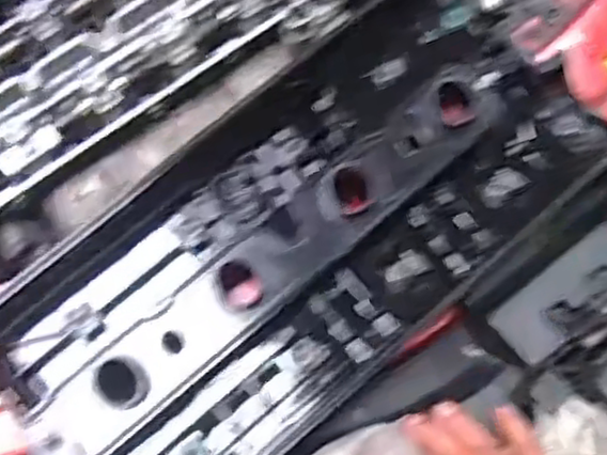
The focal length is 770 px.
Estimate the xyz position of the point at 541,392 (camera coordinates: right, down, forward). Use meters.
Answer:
(0.169, 0.117, 0.547)

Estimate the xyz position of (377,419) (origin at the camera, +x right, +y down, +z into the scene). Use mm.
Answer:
(54, 139, 555)

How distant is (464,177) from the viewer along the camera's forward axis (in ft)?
1.807

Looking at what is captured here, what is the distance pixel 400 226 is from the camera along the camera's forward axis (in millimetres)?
536

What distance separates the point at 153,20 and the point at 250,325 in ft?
1.633

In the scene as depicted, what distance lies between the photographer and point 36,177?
795 mm

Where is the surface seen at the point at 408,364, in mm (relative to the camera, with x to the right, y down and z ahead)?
(78, 102, 573)

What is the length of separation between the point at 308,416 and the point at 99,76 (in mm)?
473

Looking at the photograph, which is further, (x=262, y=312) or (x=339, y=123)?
(x=339, y=123)

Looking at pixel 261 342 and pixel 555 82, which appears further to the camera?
pixel 555 82

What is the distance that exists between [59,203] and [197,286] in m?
0.401

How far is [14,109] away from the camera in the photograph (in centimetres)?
84.3

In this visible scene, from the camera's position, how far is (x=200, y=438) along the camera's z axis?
49.1 cm

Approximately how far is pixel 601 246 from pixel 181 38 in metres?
0.496

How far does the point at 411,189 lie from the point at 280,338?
135 millimetres

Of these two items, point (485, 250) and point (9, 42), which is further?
point (9, 42)

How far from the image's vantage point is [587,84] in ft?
1.888

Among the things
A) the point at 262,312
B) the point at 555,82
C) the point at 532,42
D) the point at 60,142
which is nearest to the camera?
the point at 262,312

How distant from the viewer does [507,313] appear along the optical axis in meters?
0.542

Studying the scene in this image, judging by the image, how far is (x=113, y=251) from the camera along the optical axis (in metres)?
0.533

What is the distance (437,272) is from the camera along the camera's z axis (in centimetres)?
53.4

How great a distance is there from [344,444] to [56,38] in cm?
57.0

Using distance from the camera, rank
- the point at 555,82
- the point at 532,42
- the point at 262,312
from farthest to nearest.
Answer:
1. the point at 532,42
2. the point at 555,82
3. the point at 262,312
